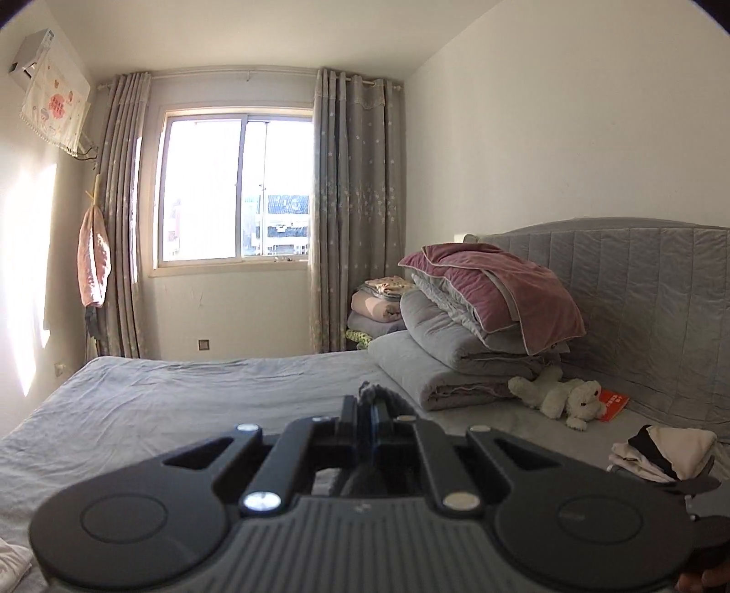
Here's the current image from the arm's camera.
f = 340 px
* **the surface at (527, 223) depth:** 1.52 m
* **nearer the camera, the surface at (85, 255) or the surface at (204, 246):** the surface at (85, 255)
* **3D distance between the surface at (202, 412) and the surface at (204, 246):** 1.88 m
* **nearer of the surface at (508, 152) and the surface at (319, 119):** the surface at (508, 152)
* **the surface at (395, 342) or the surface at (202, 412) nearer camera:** the surface at (202, 412)
